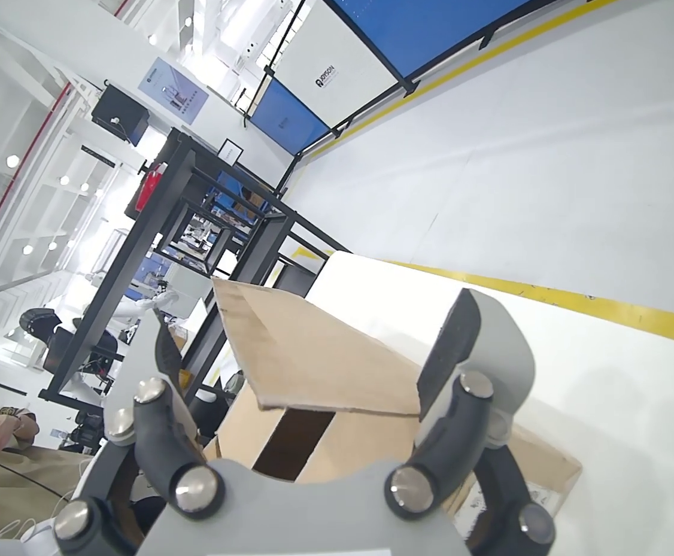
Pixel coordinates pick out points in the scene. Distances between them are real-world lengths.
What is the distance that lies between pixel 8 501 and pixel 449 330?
1098mm

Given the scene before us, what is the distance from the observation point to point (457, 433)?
6.3cm

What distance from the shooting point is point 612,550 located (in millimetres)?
180

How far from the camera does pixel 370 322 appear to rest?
50.9cm

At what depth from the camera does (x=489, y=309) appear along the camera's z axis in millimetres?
84

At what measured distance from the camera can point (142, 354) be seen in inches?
3.38

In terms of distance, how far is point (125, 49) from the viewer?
2997mm

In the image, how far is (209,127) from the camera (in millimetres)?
3575

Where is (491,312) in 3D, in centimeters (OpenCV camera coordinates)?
(4.3, 1.0, 8.3)

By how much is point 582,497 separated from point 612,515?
0.022 m

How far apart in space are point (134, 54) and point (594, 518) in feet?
15.415

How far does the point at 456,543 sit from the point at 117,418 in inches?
3.27

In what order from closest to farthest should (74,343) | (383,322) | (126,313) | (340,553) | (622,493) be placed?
(340,553), (622,493), (383,322), (74,343), (126,313)

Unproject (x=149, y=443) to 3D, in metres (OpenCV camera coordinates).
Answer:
(-0.043, 0.038, 0.062)

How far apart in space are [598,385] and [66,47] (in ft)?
15.921

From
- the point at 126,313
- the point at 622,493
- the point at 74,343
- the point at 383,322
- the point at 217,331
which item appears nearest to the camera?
the point at 622,493

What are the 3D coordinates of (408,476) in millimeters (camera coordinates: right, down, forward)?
(13, 38, 55)

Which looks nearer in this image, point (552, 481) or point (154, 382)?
point (154, 382)

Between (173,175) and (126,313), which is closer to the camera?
(173,175)

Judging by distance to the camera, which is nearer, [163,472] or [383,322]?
[163,472]

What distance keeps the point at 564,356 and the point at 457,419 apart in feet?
0.895

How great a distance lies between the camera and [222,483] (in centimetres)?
5.5

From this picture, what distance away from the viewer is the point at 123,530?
0.193 feet
